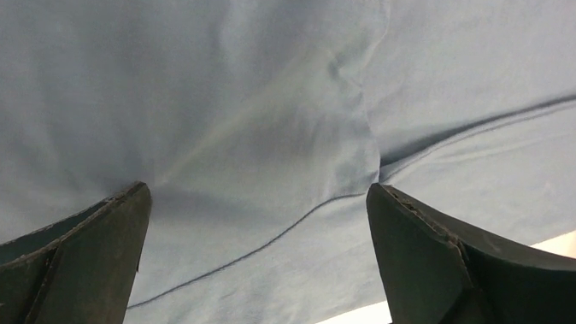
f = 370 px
Distance from the claw tips to the fabric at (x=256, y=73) is estimated at 49mm.
